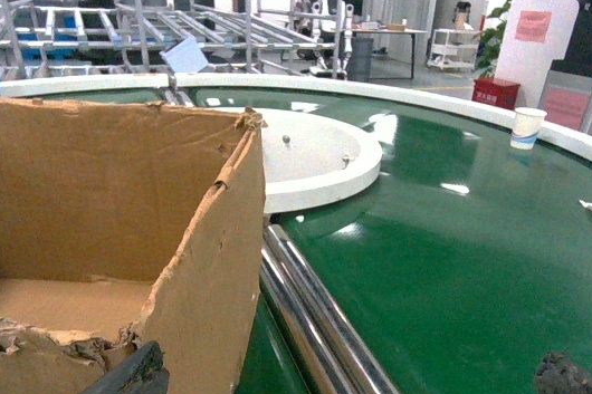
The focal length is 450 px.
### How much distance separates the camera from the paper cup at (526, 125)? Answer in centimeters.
105.8 centimeters.

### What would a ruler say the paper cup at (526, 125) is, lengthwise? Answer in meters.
0.099 meters.

